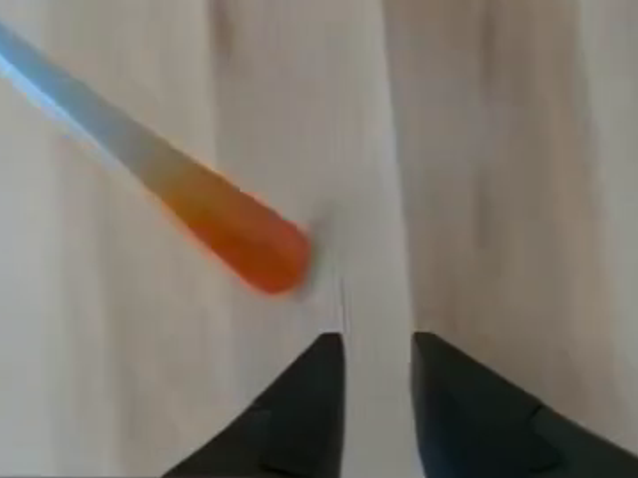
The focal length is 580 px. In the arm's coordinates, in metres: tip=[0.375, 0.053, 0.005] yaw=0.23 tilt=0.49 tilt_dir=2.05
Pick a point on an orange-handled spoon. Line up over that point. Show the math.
Orange-handled spoon: pixel (260, 244)
Where the gripper would land: (384, 359)
Offset right in the image ~ -0.026 m
Offset up in the image ~ 0.025 m
Image right, in the arm's axes = (cos(yaw), sin(yaw)) = (cos(0.23), sin(0.23)) = (0.974, 0.228)
Image up, in the arm's axes = (-sin(yaw), cos(yaw)) = (-0.228, 0.974)
Move = offset right * image right + offset up * image up = -0.026 * (0.974, 0.228) + 0.025 * (-0.228, 0.974) = (-0.031, 0.018) m
New position = tip + move = (0.375, 0.053) + (-0.031, 0.018) = (0.344, 0.071) m
Distance to move = sqrt((-0.031)**2 + 0.018**2) = 0.036 m
Lined up before moving (within 0.02 m)? 0.036 >= 0.02, so no
